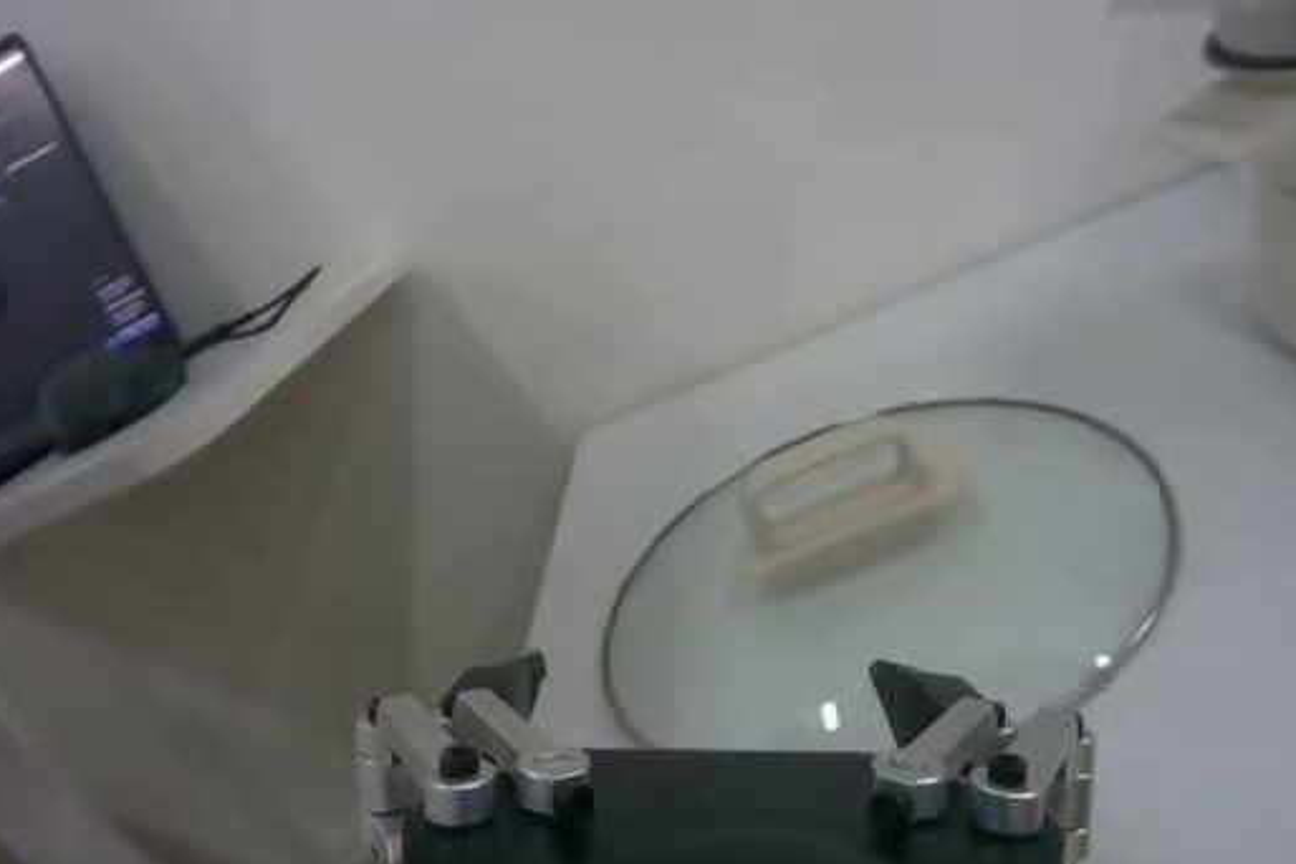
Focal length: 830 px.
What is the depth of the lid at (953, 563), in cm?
39.7
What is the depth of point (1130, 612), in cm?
32.0
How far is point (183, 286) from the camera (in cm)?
67.9
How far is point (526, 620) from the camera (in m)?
0.834
